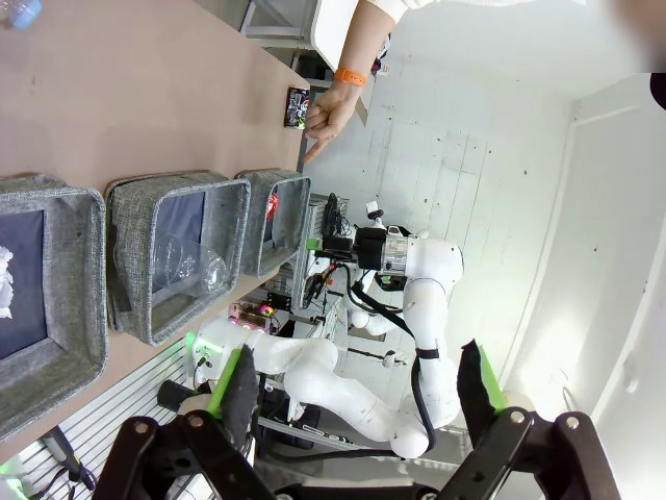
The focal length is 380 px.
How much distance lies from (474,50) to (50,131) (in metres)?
3.022

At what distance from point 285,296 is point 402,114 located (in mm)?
2088

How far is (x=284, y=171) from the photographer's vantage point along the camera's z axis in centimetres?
97.1

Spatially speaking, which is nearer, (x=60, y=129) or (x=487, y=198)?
(x=60, y=129)

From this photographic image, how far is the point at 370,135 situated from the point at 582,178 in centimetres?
195.4

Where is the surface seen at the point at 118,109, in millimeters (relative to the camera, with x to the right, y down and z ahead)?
(-277, -185, 402)

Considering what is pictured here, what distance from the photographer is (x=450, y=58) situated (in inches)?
114.02

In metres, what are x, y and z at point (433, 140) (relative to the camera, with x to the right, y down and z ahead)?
(0.900, -1.057, 3.297)

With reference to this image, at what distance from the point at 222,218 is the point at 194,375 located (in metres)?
0.553

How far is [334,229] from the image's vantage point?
7.251ft

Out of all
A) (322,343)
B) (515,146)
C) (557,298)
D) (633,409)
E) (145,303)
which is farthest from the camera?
(515,146)

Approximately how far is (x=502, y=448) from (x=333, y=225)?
6.932ft

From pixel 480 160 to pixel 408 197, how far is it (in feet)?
2.503

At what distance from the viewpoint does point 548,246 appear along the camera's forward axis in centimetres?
319.8

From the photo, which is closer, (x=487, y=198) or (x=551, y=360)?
(x=551, y=360)

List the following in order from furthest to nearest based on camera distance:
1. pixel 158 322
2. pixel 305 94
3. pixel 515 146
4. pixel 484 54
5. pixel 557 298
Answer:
1. pixel 515 146
2. pixel 557 298
3. pixel 484 54
4. pixel 305 94
5. pixel 158 322

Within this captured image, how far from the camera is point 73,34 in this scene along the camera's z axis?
0.945 ft

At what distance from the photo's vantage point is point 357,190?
3.572 metres

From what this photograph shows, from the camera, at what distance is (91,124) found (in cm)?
36.6

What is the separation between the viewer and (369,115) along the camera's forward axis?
11.059 feet

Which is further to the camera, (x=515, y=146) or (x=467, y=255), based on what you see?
(x=467, y=255)

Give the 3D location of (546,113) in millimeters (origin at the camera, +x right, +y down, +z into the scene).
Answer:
(1962, -1319, 2963)

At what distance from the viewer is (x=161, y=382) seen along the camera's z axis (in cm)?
88.2
